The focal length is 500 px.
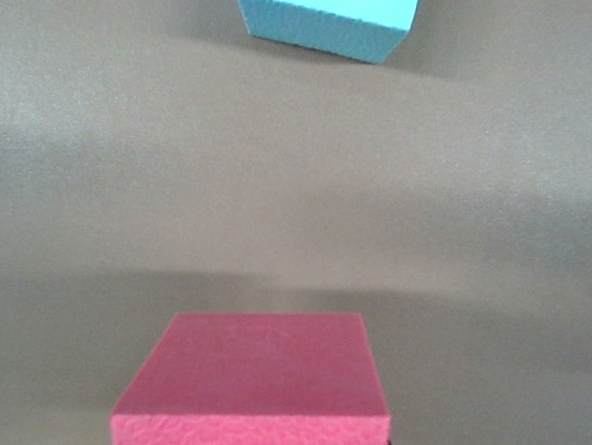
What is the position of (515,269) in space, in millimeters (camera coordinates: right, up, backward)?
(104, -23, -236)

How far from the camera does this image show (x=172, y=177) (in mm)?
228

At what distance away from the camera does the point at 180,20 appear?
8.69 inches

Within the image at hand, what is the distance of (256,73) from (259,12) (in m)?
0.043

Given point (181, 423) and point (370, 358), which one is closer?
point (181, 423)

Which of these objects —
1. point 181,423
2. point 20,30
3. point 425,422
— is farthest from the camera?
point 425,422

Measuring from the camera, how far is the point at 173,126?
0.226 meters

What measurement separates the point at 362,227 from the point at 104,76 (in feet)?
0.434

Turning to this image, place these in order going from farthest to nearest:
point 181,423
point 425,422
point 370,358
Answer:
point 425,422 > point 370,358 > point 181,423

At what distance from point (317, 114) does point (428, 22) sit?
0.203ft

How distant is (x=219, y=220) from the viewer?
23.1cm

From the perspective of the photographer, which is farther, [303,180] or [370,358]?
[303,180]

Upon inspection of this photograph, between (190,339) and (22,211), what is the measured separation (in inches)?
5.19

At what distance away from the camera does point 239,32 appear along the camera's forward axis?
222 millimetres

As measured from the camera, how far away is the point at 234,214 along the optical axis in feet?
0.756

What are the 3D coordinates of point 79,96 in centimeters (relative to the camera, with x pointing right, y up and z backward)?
(-9.5, 5.5, -22.3)

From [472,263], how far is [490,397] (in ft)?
0.228

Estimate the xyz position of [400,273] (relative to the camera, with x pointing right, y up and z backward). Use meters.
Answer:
(0.049, -0.024, -0.235)

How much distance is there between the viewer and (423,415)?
243 millimetres

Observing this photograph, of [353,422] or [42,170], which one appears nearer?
[353,422]

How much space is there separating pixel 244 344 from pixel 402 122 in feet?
0.434

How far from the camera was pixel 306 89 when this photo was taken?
0.225 metres

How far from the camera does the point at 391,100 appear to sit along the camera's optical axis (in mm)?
226
